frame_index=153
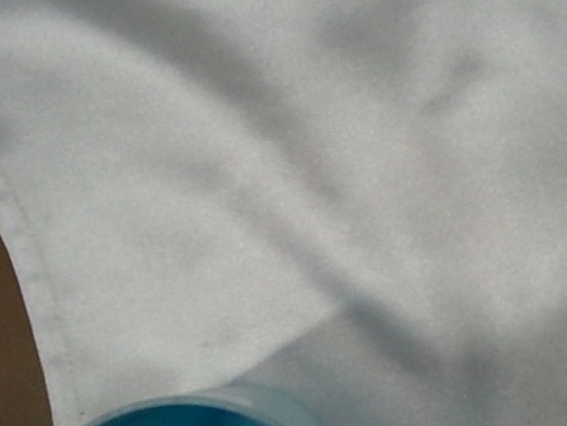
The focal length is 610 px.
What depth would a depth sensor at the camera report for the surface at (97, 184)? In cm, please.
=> 23.1 cm
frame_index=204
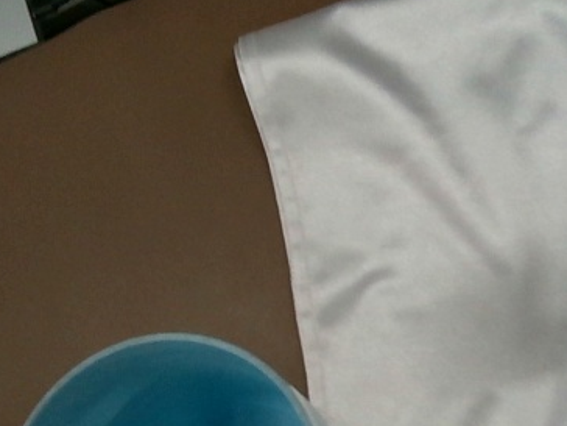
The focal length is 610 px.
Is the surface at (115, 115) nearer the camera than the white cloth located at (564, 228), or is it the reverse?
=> The white cloth located at (564, 228)
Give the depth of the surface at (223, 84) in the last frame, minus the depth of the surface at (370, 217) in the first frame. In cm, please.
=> 22.5 cm
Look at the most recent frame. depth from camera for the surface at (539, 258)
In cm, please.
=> 35.7 cm
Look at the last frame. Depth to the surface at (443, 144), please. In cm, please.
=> 37.9 cm
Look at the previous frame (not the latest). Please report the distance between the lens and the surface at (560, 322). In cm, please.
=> 19.0 cm
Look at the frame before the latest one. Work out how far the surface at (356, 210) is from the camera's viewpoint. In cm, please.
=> 21.0 cm
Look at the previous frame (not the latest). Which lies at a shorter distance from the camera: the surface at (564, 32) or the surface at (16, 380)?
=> The surface at (564, 32)
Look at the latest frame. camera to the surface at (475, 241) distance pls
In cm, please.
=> 36.9 cm
